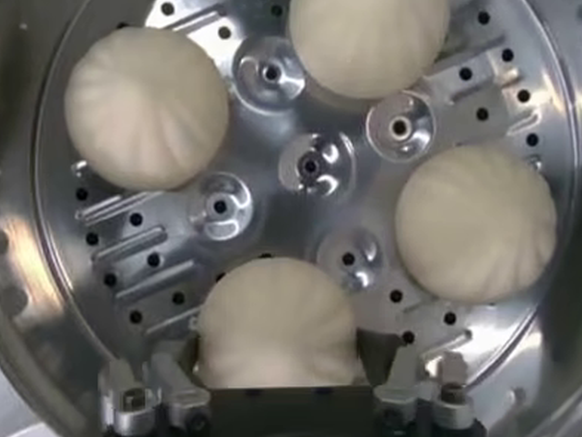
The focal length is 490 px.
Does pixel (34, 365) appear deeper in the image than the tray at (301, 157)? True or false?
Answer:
false
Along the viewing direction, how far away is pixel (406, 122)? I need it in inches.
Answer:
9.3 inches
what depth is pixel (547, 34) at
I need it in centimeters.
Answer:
22.6 centimeters
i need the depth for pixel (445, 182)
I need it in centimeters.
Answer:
20.9 centimeters
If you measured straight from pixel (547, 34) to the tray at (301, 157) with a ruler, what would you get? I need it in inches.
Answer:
4.8 inches
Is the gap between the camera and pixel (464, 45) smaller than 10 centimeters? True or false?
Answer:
false
